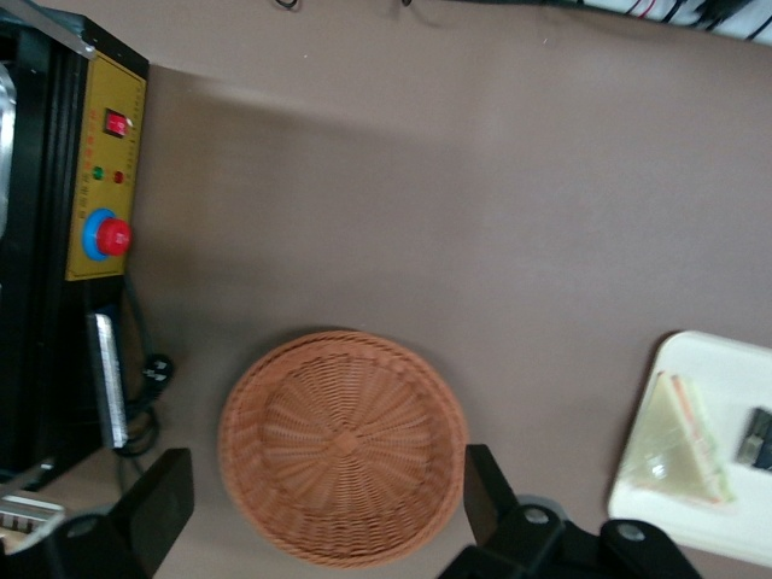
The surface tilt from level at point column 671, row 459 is 0 degrees.
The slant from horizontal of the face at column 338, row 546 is 47 degrees.
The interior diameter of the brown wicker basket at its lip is 28 centimeters.
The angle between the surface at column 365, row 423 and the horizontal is 1 degree.
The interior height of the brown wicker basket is 5 centimeters.
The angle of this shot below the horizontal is 83 degrees.
